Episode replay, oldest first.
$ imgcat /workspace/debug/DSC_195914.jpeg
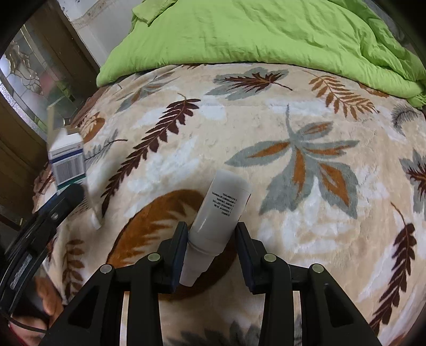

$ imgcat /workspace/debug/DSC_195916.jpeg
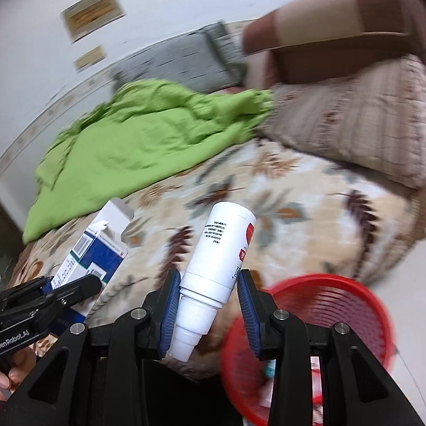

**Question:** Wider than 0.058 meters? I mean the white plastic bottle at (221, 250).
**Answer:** no

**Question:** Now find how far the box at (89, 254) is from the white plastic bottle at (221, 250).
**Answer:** 0.119 meters

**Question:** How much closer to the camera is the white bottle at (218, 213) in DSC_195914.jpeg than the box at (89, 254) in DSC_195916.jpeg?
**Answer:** 0.051 meters

